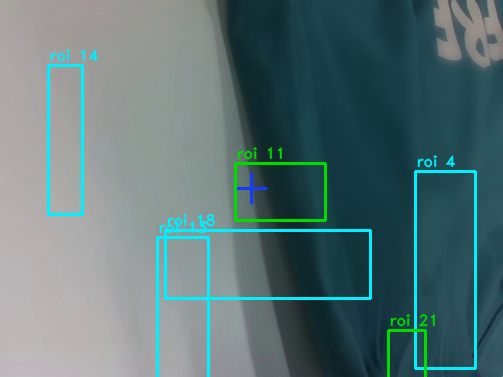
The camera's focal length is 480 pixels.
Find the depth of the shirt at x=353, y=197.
Maybe 21.3 cm.
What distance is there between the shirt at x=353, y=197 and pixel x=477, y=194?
It's about 12.2 cm.
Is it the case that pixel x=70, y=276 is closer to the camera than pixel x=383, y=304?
yes
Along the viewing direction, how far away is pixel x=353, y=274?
Approximately 20.8 cm.
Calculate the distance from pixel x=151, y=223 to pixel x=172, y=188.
My estimate is 1.5 cm.
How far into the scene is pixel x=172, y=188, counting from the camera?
Roughly 17.0 cm.
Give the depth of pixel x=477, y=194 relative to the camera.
The depth is 29.2 cm.
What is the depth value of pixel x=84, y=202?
It's roughly 15.0 cm from the lens.
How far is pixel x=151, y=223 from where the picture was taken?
Estimated at 16.3 cm.
